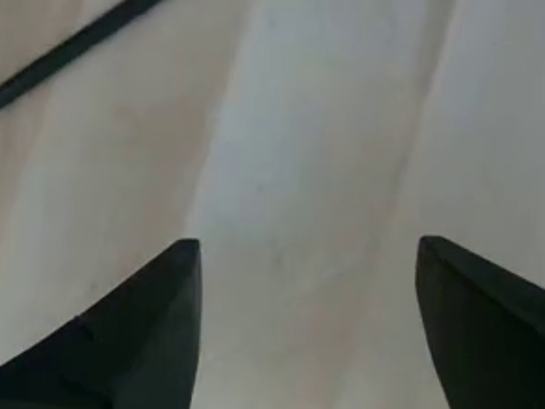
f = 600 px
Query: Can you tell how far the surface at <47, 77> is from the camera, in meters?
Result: 0.148 meters.
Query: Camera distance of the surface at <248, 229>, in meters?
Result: 0.143 meters.
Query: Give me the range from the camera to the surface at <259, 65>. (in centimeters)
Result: 14.3 centimeters.
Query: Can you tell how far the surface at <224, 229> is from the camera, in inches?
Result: 5.6 inches.
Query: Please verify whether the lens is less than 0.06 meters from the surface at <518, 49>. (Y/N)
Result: N.
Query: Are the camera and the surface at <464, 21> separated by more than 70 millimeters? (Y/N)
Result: Y.
